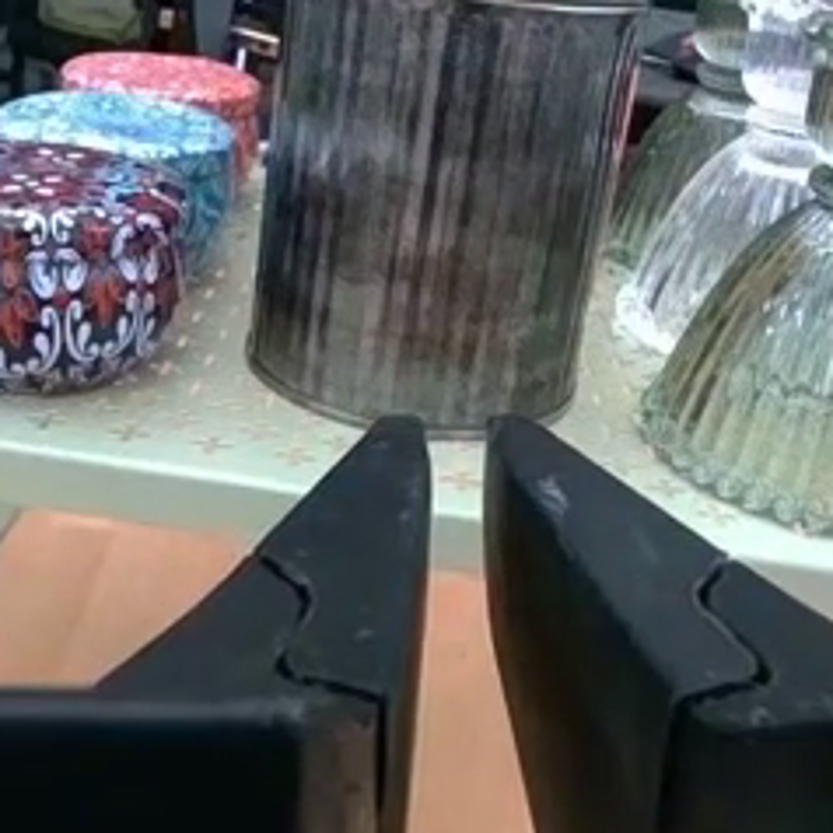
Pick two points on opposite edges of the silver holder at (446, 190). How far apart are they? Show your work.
Real size ≈ 6.8 cm
Edge pixels: (268, 157), (607, 206)
Size in pixels = √((607 − 268)² + (206 − 157)²) = 343 px
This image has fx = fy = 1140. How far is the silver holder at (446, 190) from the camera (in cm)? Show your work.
Depth = focal length × real size ÷ size in pixels = 1140 × 6.8 ÷ 343 = 22.6 cm
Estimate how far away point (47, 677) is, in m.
0.338
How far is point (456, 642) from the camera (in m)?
0.378
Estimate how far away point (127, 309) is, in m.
0.220
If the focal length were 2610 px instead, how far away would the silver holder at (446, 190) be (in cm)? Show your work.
Depth = focal length × real size ÷ size in pixels = 2610 × 6.8 ÷ 343 = 51.7 cm
